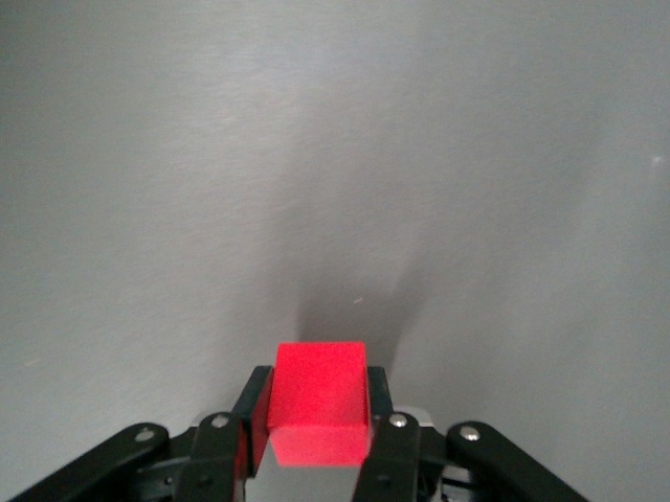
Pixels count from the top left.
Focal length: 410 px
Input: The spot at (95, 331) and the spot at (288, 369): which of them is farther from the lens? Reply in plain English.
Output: Ranking the spot at (95, 331) and the spot at (288, 369) by depth, the farther comes out as the spot at (95, 331).
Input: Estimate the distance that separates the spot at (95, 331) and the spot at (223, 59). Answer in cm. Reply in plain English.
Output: In the real scene, the spot at (95, 331) and the spot at (223, 59) are separated by 13.6 centimeters, point to point.
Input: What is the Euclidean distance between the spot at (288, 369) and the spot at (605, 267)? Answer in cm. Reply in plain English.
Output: The vector from the spot at (288, 369) to the spot at (605, 267) has a length of 16.1 centimeters.
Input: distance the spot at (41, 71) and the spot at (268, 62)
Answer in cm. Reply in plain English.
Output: In the real scene, the spot at (41, 71) and the spot at (268, 62) are separated by 9.9 centimeters, point to point.
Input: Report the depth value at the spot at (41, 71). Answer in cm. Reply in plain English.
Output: The spot at (41, 71) sits 17.5 centimeters from the camera.
